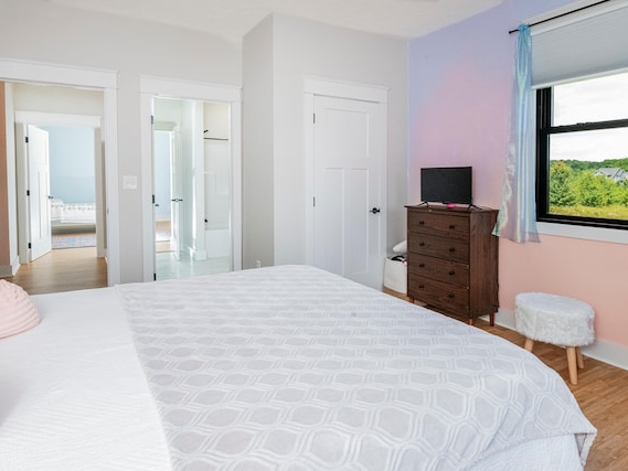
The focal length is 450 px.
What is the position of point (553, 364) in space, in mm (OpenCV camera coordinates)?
(1541, 831, 2891)

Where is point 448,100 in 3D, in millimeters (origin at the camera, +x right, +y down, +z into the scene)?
(1244, -1245, 4150)

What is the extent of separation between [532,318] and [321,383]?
2131 millimetres

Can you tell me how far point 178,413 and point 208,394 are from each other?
11 centimetres

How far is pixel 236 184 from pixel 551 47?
2970mm

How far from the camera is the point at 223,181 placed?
21.8ft

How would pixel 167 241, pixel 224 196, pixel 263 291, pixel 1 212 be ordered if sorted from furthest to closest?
pixel 167 241 > pixel 224 196 > pixel 1 212 > pixel 263 291

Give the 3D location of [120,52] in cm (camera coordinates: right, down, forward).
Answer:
(-169, -160, 392)

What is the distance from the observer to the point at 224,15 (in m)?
3.87

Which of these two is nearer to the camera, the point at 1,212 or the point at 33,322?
the point at 33,322

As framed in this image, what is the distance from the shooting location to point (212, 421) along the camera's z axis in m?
0.98

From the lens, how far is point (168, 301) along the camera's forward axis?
1.99 m

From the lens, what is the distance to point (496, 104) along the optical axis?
3.67m

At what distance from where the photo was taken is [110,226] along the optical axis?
397 cm

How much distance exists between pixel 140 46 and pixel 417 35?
2.62 metres

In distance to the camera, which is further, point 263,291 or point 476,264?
point 476,264

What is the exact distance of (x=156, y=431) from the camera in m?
0.94

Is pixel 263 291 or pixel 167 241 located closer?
pixel 263 291

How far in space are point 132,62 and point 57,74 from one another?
2.02 ft

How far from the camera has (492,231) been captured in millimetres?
3649

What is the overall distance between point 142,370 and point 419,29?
407 cm

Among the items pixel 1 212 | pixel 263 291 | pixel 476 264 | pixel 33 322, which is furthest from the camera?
pixel 1 212

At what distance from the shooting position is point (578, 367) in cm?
285
